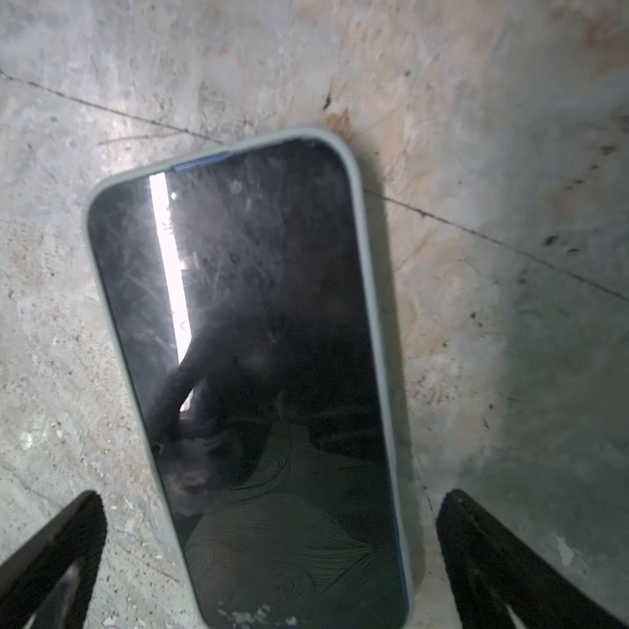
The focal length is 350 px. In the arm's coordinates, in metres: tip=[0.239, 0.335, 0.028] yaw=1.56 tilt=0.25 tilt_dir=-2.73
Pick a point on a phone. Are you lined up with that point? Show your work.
Phone: pixel (227, 239)
Going straight down, the gripper lands at: (268, 475)
Gap right in the image ≈ -0.011 m
Gap up in the image ≈ 0.066 m
Image right, in the arm's axes = (cos(yaw), sin(yaw)) = (cos(1.56), sin(1.56)) = (0.011, 1.000)
Image up, in the arm's axes = (-sin(yaw), cos(yaw)) = (-1.000, 0.011)
Move = gap right * image right + gap up * image up = -0.011 * (0.011, 1.000) + 0.066 * (-1.000, 0.011) = (-0.066, -0.010) m
New position = tip + move = (0.239, 0.335) + (-0.066, -0.010) = (0.173, 0.325) m
Distance to move = sqrt((-0.066)^2 + (-0.010)^2) = 0.067 m
Lined up (within 0.02 m)? 0.067 >= 0.02, so no
